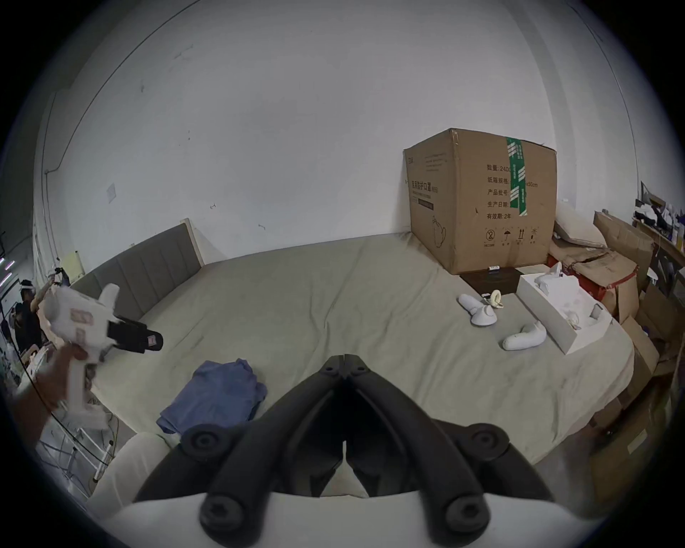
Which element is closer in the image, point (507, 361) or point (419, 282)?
point (507, 361)

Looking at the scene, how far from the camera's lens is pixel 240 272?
1.007 m

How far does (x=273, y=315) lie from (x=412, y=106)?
4.253 ft

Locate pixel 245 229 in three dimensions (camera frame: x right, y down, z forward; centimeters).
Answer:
(-64.1, -30.0, 123.3)

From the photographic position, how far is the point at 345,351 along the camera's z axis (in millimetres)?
433

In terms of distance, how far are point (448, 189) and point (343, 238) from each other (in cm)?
75.4

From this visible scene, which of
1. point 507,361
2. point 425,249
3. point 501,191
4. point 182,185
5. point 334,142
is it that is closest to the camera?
point 507,361

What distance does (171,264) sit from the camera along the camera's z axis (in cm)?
100.0

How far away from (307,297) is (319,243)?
2.088ft

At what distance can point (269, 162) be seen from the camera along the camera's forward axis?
1049mm

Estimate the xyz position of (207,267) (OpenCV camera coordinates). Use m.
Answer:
(-0.974, -0.052, 1.254)

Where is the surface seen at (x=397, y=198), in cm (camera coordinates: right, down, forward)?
(33.4, -45.3, 113.5)

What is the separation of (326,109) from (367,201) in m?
0.609

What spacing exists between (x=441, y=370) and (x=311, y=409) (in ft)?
1.219

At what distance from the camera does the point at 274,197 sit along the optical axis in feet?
3.751

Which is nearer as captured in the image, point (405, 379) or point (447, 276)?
point (405, 379)

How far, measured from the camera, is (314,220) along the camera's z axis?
3.966ft

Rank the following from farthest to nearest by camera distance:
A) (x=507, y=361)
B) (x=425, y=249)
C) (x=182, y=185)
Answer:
1. (x=182, y=185)
2. (x=425, y=249)
3. (x=507, y=361)

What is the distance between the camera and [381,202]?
1150 mm

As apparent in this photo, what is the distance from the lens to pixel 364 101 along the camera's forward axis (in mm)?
877

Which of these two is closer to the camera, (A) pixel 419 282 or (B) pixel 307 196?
(A) pixel 419 282

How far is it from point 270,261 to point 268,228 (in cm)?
28.3

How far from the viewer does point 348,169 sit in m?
1.069
